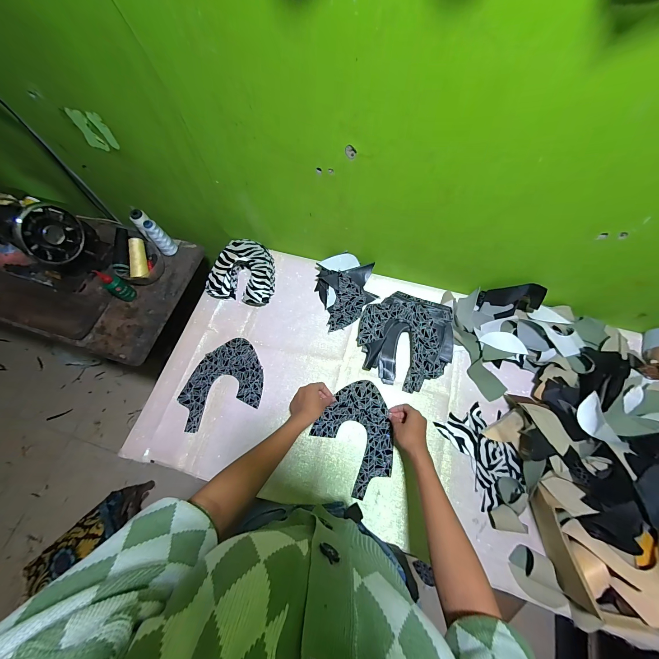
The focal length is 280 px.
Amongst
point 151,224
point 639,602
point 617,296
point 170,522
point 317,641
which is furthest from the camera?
point 151,224

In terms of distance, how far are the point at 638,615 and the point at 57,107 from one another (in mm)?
1431

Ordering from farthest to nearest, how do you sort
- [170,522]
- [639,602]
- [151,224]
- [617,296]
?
[151,224] > [617,296] > [639,602] > [170,522]

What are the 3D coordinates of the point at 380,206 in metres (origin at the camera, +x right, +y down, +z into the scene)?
(0.109, -0.264, 0.596)

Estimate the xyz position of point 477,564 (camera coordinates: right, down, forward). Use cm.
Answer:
(19.2, 30.5, 35.9)

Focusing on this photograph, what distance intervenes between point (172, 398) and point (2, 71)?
76.0 cm

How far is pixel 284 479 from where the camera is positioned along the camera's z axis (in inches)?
23.50

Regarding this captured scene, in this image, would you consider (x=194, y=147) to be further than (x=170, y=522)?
Yes

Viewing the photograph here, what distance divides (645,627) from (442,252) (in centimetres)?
71.0

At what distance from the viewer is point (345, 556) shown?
0.278 m

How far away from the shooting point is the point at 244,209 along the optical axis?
0.709 metres

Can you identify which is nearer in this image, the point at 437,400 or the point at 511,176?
the point at 511,176

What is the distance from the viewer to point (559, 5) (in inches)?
10.97

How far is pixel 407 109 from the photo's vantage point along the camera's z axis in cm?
41.4

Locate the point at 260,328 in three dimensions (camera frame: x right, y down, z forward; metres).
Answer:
(-0.184, -0.003, 0.741)

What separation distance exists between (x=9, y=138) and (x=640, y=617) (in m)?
1.790

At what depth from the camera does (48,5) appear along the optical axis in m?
0.439

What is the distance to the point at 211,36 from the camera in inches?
15.43

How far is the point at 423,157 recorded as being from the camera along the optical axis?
476 millimetres

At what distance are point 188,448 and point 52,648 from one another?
536 millimetres

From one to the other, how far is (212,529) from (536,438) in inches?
22.82

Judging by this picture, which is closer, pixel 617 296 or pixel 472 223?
pixel 472 223

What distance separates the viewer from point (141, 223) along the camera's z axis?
2.522 ft
